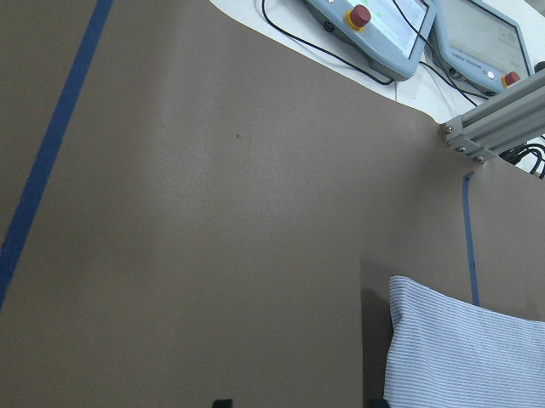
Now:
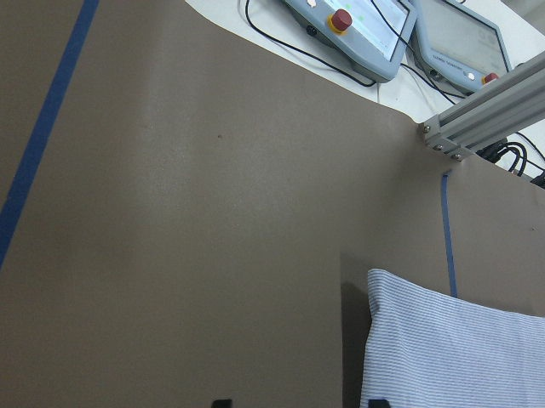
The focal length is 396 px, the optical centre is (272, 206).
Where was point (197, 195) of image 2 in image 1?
[214, 198]
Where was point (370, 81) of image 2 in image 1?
[388, 79]
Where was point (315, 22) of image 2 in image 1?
[333, 18]
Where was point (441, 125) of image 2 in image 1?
[464, 126]
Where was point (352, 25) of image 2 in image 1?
[370, 22]
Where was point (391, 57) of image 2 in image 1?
[410, 54]
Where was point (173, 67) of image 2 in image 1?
[191, 64]
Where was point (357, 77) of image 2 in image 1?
[374, 75]
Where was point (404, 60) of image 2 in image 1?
[423, 58]
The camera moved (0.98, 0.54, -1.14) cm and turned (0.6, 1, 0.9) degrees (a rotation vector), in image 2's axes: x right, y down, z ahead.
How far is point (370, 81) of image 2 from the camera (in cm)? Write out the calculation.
Match in image 1: (388, 79)
Lens distortion: small
Without the rotation = (388, 79) rotated by (-0.6, -1, -0.9) degrees = (378, 82)
Disparity in x = 378 - 370 = 8 px, too small to triangulate
Depth ≈ 63.3 cm
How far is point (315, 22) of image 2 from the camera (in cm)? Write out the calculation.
Match in image 1: (333, 18)
Lens distortion: small
Without the rotation = (333, 18) rotated by (-0.6, -1, -0.9) degrees = (323, 23)
Disparity in x = 323 - 315 = 8 px, too small to triangulate
Depth ≈ 57.3 cm
